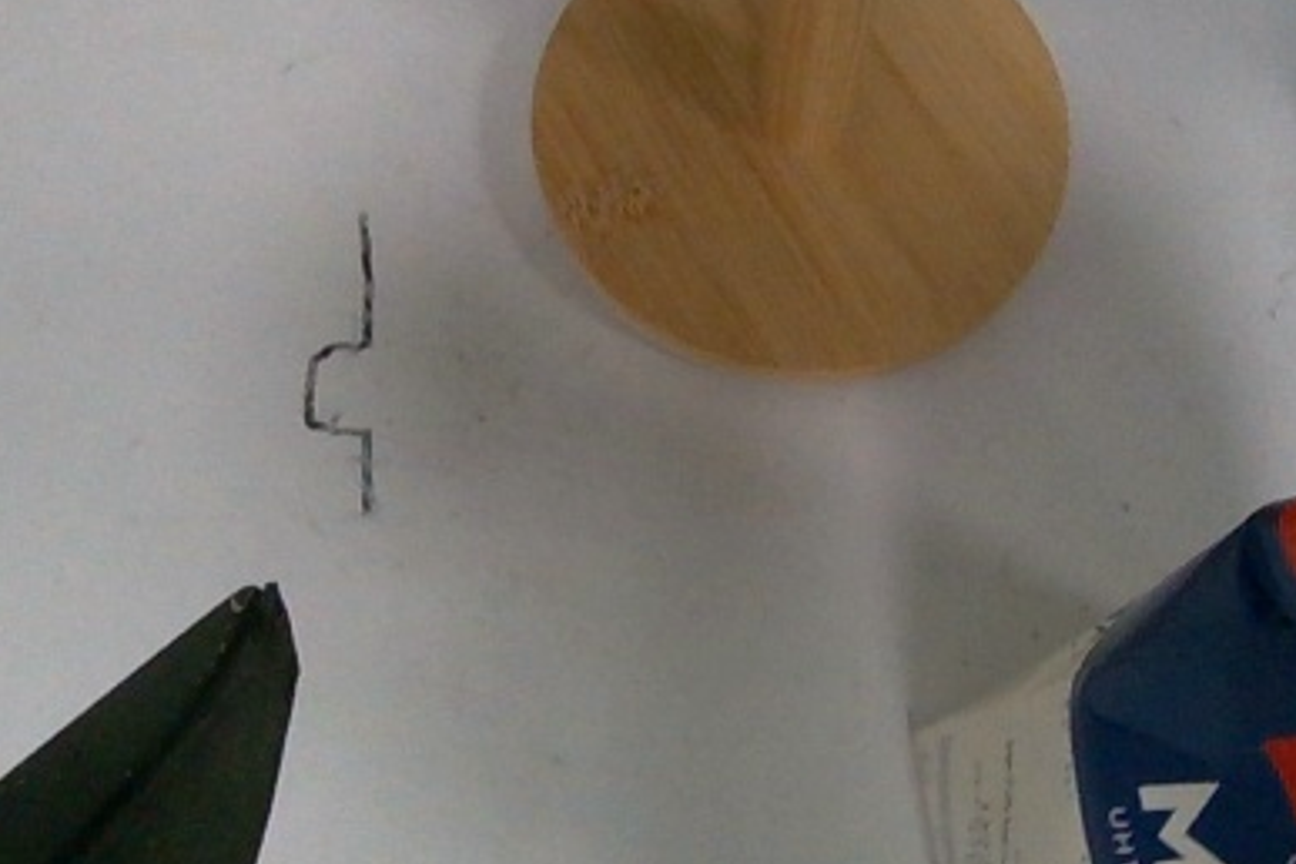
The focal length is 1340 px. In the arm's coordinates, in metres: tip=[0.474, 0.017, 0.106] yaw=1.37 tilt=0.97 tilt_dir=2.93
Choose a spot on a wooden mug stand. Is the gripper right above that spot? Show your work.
Wooden mug stand: pixel (802, 115)
Where the gripper would land: (707, 818)
Error right in the picture ≈ 0.017 m
Error up in the picture ≈ 0.140 m
Picture right, in the arm's axes = (cos(yaw), sin(yaw)) = (cos(1.37), sin(1.37)) = (0.199, 0.980)
Picture up, in the arm's axes = (-sin(yaw), cos(yaw)) = (-0.980, 0.199)
Move = error right · picture right + error up · picture up = 0.017 · (0.199, 0.980) + 0.140 · (-0.980, 0.199) = (-0.134, 0.045) m
New position = tip + move = (0.474, 0.017) + (-0.134, 0.045) = (0.340, 0.062) m
Length of the move = √((-0.134)² + 0.045²) = 0.141 m
Lined up (within 0.02 m)? 0.141 ≥ 0.02, so no
